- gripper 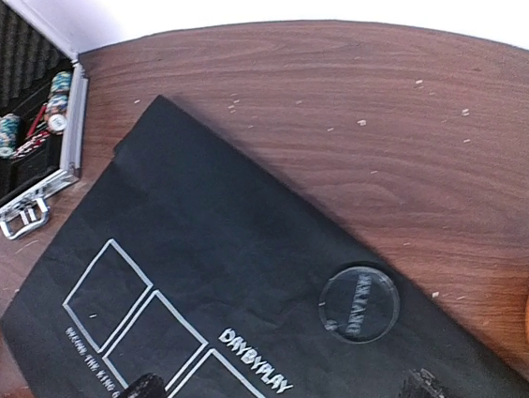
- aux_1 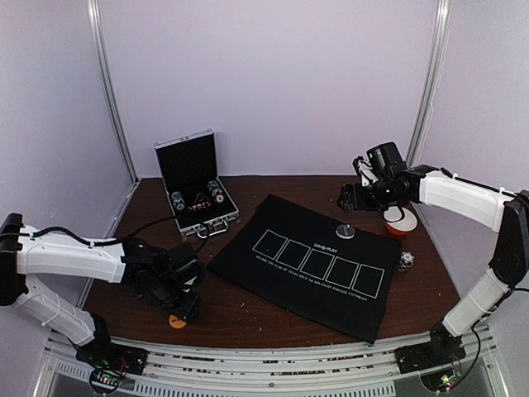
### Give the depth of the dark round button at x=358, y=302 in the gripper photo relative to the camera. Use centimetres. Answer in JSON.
{"answer_cm": 23.7}

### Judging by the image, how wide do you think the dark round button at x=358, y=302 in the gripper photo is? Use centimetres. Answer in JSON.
{"answer_cm": 6.4}

